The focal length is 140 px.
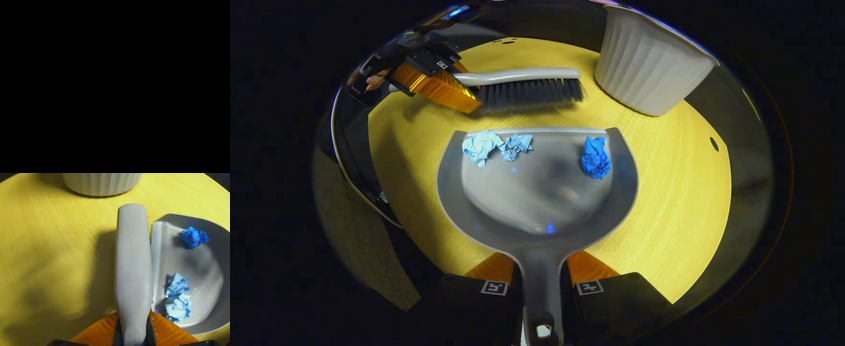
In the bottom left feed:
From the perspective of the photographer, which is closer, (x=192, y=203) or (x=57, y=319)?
(x=57, y=319)

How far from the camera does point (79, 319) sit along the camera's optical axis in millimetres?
164

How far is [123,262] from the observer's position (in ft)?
0.40

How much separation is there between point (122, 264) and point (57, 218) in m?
0.16

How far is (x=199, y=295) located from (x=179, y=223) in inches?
5.67

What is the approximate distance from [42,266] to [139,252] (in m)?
0.14

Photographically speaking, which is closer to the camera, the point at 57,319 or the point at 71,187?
the point at 57,319

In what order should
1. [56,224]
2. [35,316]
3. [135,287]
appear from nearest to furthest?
1. [135,287]
2. [35,316]
3. [56,224]

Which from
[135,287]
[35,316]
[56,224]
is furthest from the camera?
[56,224]

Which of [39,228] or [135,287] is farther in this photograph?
[39,228]

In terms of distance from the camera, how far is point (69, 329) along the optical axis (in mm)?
158

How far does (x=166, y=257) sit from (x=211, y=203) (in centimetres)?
24.7

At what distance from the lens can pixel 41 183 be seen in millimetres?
245

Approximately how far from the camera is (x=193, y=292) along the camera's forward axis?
0.18 m

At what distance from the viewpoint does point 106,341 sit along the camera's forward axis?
0.09 meters

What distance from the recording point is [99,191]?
0.22 m

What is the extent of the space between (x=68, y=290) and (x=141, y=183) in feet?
0.94

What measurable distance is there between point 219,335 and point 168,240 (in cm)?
22.9

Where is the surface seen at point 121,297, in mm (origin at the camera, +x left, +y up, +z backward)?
(-5, -37, -113)

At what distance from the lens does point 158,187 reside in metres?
0.27

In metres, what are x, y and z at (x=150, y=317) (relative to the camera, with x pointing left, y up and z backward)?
(-0.033, -0.066, -0.123)

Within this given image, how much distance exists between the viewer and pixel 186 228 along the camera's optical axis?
0.701ft

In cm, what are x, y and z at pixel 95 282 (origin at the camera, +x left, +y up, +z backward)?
(2.7, -3.5, -18.3)
